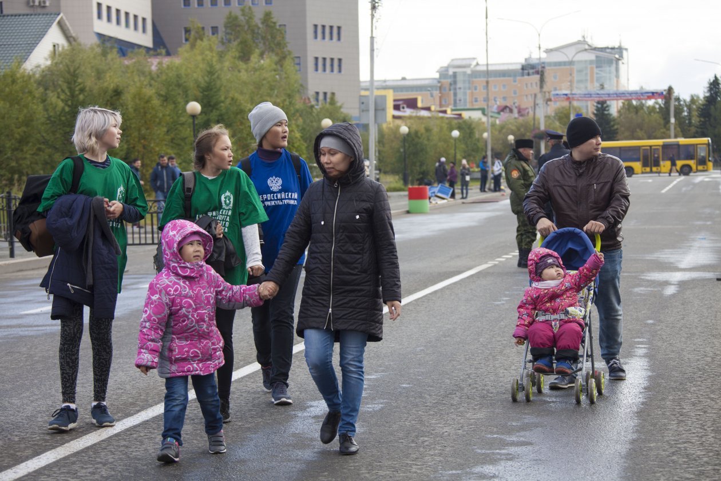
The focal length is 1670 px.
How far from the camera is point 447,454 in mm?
8952

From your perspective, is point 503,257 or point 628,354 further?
point 503,257

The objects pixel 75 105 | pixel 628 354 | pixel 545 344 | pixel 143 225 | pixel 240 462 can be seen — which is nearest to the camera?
pixel 240 462

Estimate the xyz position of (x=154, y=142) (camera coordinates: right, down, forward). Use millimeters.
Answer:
(-7209, -3419, 58383)

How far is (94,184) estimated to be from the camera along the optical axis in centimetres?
1011

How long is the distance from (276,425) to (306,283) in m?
1.35

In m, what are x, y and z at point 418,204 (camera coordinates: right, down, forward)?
(2.04, -1.25, 58.38)

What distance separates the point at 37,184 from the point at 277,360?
6.42 ft

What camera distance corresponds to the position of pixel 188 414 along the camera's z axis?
34.9ft

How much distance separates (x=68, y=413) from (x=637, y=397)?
375 cm

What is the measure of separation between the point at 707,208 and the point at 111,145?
150 feet

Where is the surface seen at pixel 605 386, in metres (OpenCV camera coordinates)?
(1.72, 1.02, 11.66)

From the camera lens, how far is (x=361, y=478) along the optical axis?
27.0ft

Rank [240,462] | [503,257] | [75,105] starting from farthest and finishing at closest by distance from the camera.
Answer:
[75,105]
[503,257]
[240,462]

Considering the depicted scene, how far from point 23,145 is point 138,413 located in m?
44.3

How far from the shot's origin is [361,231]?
29.5ft

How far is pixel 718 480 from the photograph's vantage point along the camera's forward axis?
316 inches

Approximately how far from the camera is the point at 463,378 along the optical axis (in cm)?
1231

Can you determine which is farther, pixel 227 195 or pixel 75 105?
pixel 75 105

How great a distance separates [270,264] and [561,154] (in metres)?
11.1

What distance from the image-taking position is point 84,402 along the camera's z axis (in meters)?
11.3

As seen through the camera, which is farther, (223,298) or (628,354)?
(628,354)

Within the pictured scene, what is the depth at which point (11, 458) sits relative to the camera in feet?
29.5
